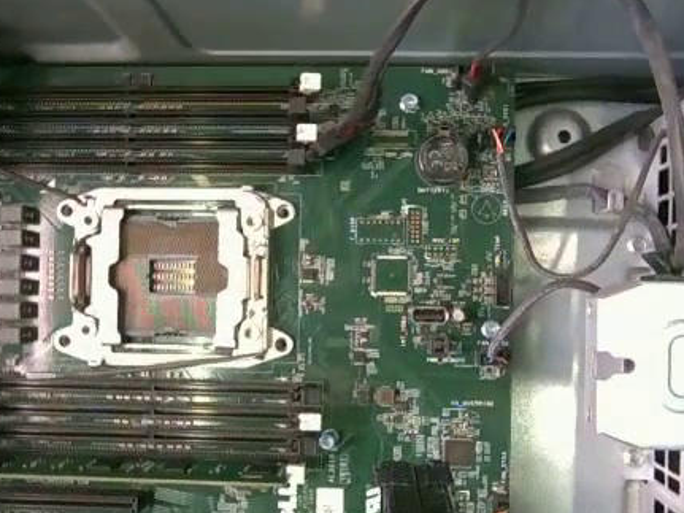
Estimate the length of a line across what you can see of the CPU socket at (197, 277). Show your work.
Real size ≈ 8.4 cm
Endpoints: (72, 277), (268, 277)
Size in pixels = 268 − 72 = 196 px
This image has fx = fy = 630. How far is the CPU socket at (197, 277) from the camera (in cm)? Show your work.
Depth = focal length × real size ÷ size in pixels = 630 × 8.4 ÷ 196 = 27.0 cm
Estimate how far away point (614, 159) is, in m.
0.279
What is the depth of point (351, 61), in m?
0.264
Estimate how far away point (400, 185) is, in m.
0.264
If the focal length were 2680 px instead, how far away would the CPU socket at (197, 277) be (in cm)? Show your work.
Depth = focal length × real size ÷ size in pixels = 2680 × 8.4 ÷ 196 = 114.9 cm
